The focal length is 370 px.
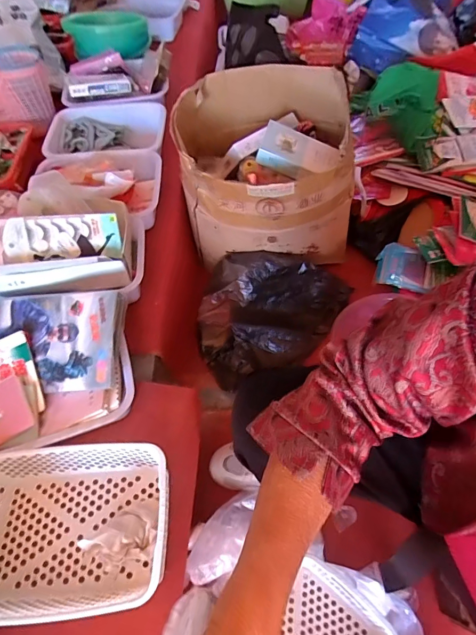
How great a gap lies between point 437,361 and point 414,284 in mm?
669

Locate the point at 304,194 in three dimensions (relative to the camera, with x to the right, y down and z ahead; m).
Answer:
(0.132, -0.232, 0.719)

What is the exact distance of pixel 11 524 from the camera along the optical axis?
0.566 metres

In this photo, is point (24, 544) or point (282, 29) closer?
point (24, 544)

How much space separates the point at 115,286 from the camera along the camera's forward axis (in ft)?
2.391

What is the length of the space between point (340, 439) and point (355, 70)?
1.406 meters

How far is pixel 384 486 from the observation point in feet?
1.134

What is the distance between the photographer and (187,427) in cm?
65.6

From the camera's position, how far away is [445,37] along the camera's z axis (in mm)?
1208

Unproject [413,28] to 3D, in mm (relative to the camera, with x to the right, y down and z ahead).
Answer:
(575, -925, 1220)

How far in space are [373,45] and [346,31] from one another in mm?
139

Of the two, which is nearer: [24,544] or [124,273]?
[24,544]

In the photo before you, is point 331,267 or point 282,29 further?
point 282,29

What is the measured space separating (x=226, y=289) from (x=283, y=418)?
62.4 centimetres

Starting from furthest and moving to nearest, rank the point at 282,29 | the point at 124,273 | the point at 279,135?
the point at 282,29, the point at 279,135, the point at 124,273

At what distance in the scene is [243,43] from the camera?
1.049 meters

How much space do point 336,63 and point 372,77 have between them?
17.8 centimetres

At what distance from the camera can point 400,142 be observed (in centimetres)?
99.0

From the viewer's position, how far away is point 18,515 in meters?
0.573

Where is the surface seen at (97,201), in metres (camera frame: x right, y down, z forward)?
(-0.271, -0.222, 0.761)

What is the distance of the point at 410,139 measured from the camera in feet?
3.187

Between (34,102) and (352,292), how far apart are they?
0.976 metres

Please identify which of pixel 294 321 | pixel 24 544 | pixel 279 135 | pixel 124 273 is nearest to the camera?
pixel 24 544
